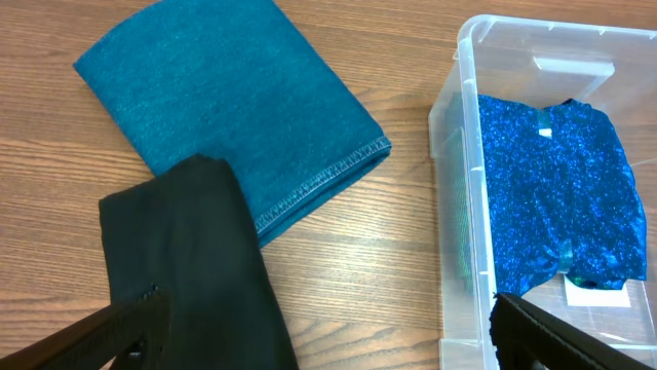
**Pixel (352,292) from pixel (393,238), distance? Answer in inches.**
2.9 in

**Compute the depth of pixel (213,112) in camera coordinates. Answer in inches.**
13.9 in

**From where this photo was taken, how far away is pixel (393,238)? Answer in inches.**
14.8 in

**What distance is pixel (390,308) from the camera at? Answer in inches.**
14.0 in

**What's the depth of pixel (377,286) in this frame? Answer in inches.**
14.2 in

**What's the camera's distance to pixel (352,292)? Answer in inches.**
14.0 in

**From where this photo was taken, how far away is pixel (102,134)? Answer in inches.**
15.2 in

